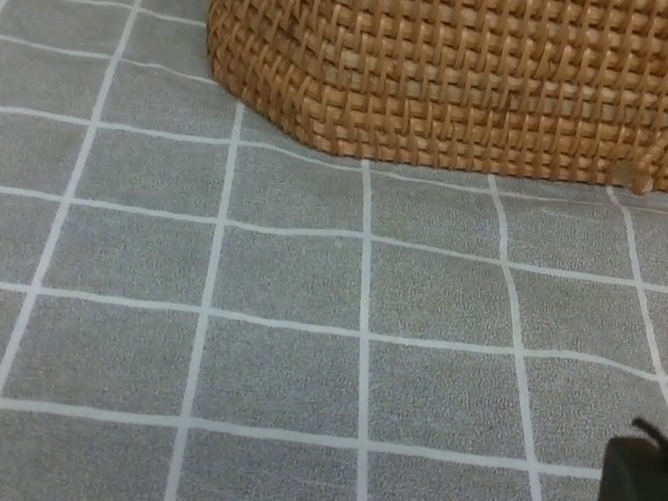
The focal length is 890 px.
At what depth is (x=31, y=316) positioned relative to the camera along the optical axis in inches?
10.14

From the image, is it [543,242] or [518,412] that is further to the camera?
[543,242]

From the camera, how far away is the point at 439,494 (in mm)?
239

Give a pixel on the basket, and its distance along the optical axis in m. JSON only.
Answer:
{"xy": [553, 36], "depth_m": 0.301}

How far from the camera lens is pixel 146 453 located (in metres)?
0.232

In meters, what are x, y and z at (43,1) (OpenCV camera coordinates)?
(-0.119, -0.102, 0.372)

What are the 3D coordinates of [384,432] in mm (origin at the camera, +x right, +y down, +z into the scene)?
(14, 51, 250)

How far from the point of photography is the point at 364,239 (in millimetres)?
304

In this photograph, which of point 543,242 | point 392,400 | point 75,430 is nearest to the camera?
point 75,430

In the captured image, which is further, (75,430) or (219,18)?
(219,18)

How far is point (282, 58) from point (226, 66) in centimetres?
3.6

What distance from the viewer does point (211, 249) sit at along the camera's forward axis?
11.35 inches

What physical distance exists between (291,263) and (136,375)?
0.066 meters

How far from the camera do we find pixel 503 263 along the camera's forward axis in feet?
1.009

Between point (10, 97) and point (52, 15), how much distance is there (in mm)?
58

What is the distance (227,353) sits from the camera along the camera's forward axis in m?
0.260

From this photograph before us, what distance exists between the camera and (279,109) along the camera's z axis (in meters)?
0.330

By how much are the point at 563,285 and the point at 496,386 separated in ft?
0.183
